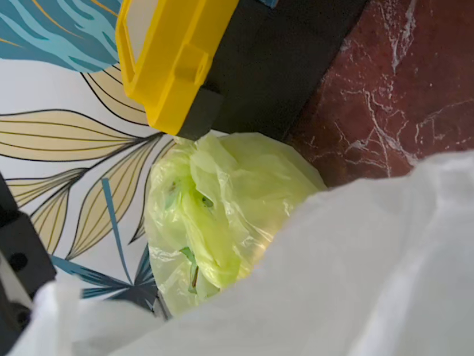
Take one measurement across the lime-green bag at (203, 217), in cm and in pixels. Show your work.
Real span: about 19.9 cm
Endpoints: (154, 274), (272, 139)
Span in the image = sqrt((272 - 154)^2 + (274 - 139)^2) = 179 px
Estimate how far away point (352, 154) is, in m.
0.38
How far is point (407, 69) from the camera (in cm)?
33.7
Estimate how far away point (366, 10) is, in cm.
38.3
